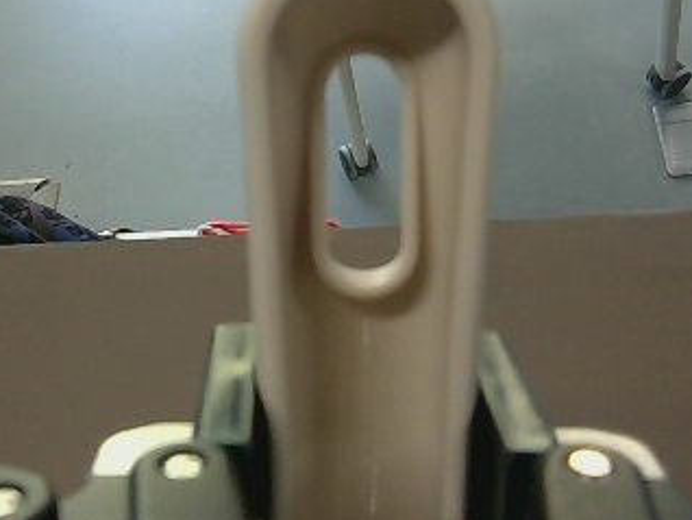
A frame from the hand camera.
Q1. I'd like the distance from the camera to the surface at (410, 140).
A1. The camera is separated from the surface at (410, 140) by 13.8cm.

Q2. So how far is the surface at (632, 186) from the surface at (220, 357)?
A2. The Euclidean distance from the surface at (632, 186) to the surface at (220, 357) measures 126.8cm.

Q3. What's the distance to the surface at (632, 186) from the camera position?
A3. The surface at (632, 186) is at a depth of 134.4cm.

